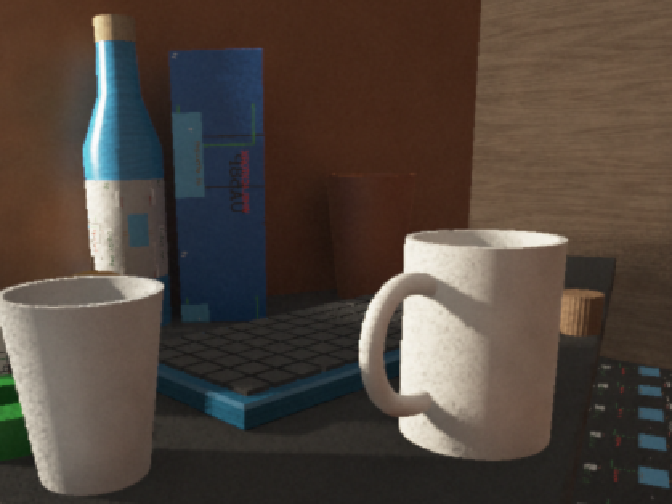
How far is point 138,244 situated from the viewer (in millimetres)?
504

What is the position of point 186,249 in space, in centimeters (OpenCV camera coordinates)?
(-11.9, -0.2, 53.0)

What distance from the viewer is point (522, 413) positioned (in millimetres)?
297

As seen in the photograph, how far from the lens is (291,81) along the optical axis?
633 mm

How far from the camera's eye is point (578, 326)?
508 mm

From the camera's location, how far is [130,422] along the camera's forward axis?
256 millimetres

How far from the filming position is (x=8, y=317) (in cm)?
23.8

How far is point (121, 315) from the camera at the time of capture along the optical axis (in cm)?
24.3

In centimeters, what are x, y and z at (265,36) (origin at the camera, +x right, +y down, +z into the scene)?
(-6.5, -18.7, 61.6)

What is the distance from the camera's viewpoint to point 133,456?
261mm

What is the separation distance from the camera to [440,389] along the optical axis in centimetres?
30.0
